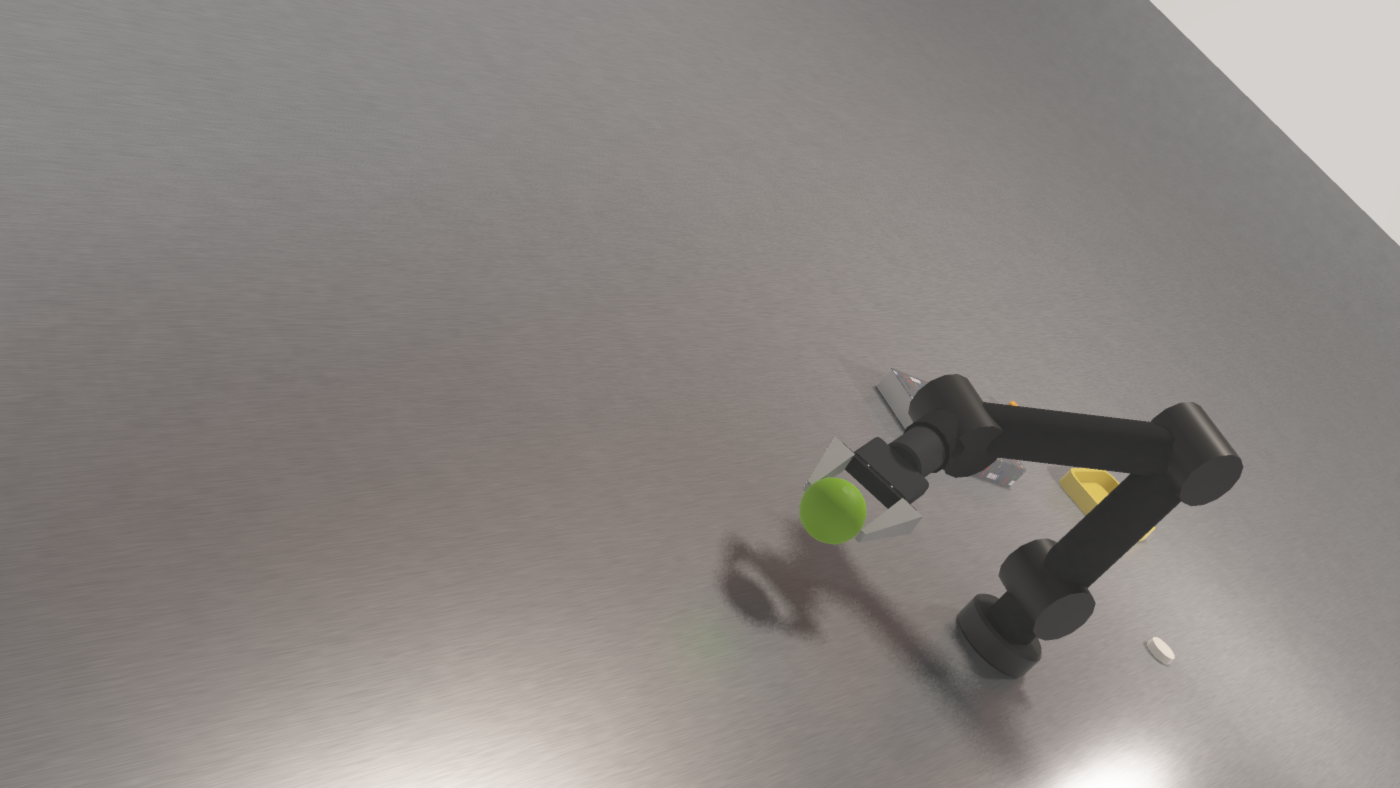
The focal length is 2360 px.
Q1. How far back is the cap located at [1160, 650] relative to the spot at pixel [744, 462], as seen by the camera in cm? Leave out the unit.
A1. 42

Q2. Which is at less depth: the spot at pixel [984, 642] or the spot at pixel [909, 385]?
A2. spot at pixel [984, 642]

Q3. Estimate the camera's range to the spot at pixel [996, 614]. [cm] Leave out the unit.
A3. 271

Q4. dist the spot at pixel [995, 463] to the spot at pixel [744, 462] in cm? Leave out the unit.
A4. 59

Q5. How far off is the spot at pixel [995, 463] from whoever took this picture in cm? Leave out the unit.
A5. 314

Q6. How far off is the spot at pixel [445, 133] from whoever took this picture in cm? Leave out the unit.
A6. 279

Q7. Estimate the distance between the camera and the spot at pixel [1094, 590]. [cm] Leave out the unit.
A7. 312

